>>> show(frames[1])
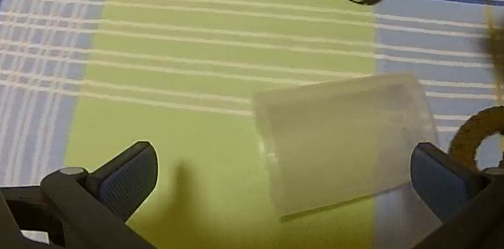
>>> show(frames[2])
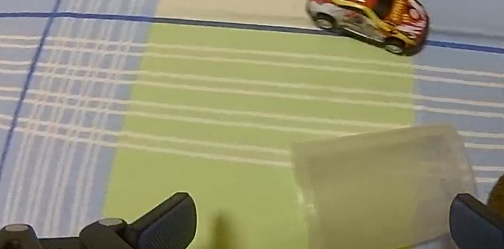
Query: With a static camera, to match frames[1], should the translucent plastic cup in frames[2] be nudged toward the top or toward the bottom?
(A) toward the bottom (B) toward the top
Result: B
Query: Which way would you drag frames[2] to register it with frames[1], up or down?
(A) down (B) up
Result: B
